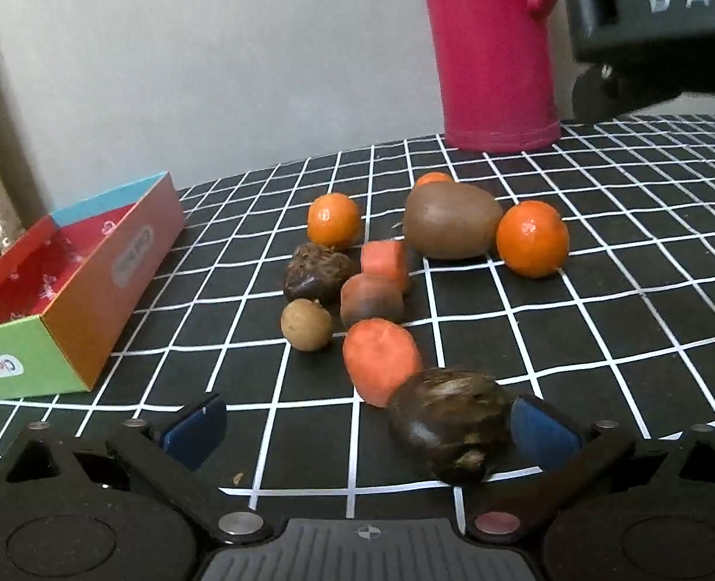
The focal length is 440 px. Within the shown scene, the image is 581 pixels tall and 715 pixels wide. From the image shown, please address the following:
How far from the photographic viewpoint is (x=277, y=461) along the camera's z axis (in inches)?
6.62

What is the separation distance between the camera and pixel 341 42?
0.467 metres

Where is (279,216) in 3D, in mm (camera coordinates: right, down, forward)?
(-69, -65, 378)

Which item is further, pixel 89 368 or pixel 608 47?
pixel 89 368

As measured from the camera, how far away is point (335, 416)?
0.183 meters

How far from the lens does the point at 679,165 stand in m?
0.322

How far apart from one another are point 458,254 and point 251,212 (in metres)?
0.225

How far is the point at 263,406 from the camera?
19.6 centimetres

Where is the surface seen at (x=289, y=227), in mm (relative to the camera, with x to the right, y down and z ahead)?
(-56, -51, 355)

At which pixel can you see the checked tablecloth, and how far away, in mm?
[662, 298], 194 mm

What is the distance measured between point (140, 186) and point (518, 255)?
0.357 meters

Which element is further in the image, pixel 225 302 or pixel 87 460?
pixel 225 302

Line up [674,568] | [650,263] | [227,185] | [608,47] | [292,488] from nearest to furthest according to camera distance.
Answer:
1. [674,568]
2. [608,47]
3. [292,488]
4. [650,263]
5. [227,185]

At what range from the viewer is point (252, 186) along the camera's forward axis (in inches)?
18.43

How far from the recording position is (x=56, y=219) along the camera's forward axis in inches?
15.76

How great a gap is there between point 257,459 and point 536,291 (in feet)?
0.539

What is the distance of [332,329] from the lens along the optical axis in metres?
0.217

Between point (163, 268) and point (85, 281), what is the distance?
10.7 cm
